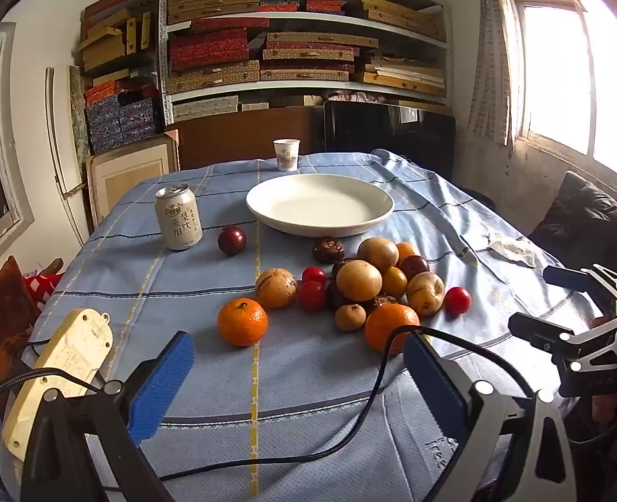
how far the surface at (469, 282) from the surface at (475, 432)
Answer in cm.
30.4 centimetres.
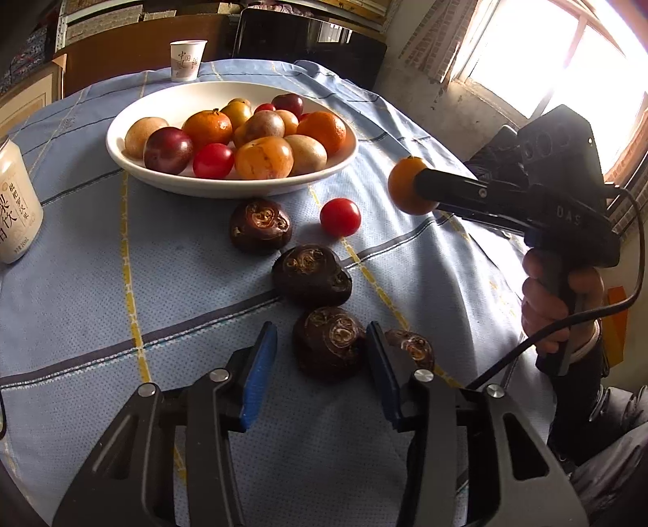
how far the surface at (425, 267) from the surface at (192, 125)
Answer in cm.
23.2 centimetres.
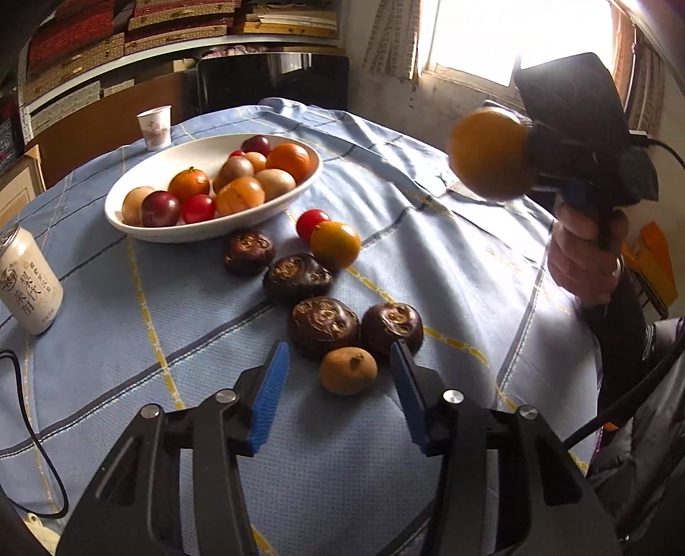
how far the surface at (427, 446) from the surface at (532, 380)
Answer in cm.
13.3 centimetres.
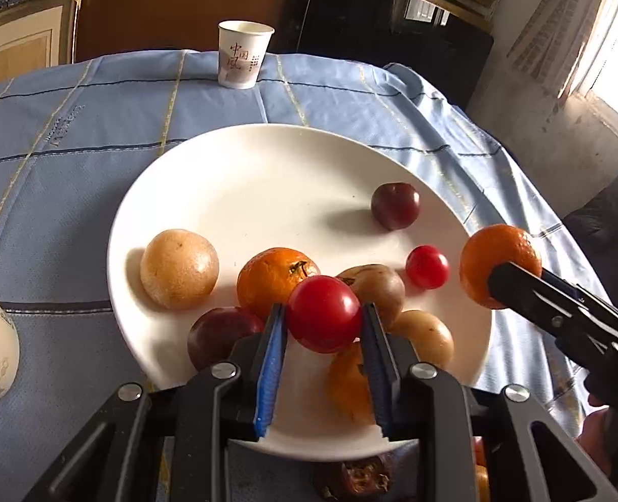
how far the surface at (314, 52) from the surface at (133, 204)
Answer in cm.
112.7 centimetres.
